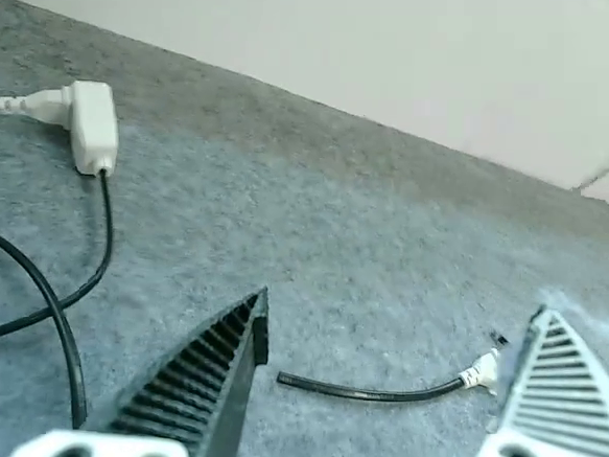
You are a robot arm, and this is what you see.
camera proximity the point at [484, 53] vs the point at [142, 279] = the point at [142, 279]
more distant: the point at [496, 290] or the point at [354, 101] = the point at [354, 101]
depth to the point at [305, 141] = 39cm
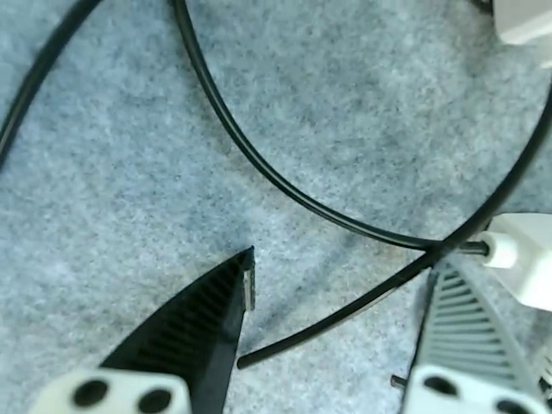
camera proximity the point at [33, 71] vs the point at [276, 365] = the point at [33, 71]
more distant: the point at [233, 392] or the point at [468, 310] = the point at [233, 392]
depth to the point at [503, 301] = 14cm
